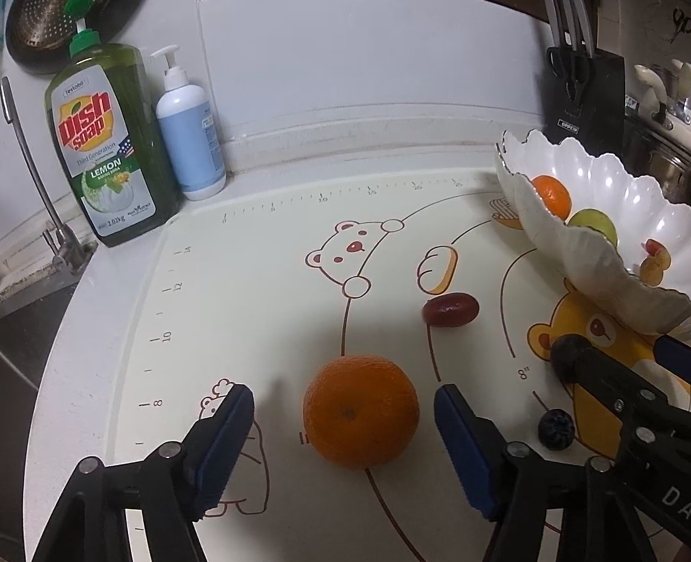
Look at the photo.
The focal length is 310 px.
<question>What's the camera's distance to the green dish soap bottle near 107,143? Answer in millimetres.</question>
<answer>Estimated at 210 millimetres.</answer>
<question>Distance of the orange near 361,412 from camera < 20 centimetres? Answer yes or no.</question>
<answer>yes</answer>
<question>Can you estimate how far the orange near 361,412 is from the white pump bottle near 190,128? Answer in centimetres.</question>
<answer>Straight line: 31.4 centimetres.</answer>
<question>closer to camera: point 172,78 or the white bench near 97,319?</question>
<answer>That would be the white bench near 97,319.</answer>
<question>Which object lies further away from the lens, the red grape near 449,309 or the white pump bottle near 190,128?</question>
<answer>The white pump bottle is the more distant one.</answer>
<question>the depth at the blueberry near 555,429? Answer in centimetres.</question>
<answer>Roughly 11.0 centimetres from the viewpoint.</answer>
